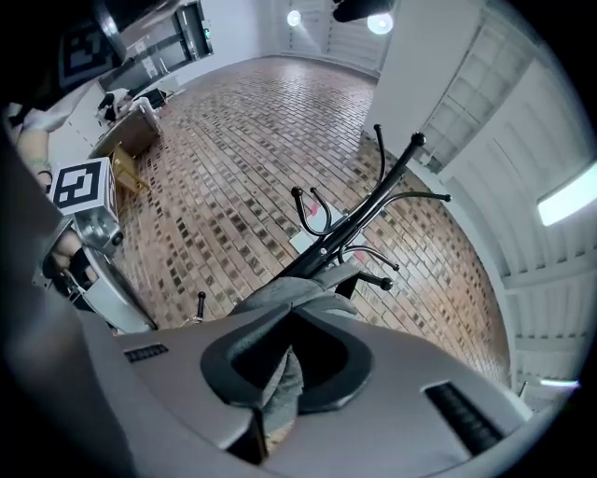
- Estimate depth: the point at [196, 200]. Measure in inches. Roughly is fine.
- The point at [196, 200] sits about 30 inches away.
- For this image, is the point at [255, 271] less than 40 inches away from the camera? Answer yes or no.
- yes
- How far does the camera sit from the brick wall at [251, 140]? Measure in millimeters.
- The camera is 914 millimeters from the brick wall at [251, 140].
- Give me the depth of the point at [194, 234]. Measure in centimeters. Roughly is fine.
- Maybe 69 centimeters.
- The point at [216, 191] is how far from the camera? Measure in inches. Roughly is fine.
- 30 inches from the camera.
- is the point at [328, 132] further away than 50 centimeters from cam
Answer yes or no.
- yes
